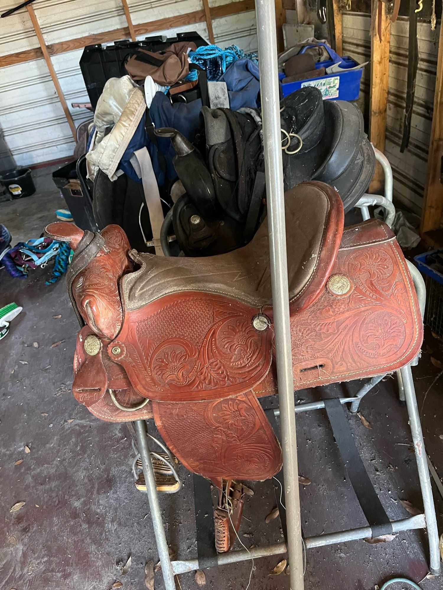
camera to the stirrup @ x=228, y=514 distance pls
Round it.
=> Roughly 94 cm.
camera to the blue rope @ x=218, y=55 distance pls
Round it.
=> Roughly 171 cm.
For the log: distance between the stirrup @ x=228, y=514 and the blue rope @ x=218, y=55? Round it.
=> Looks like 155 cm.
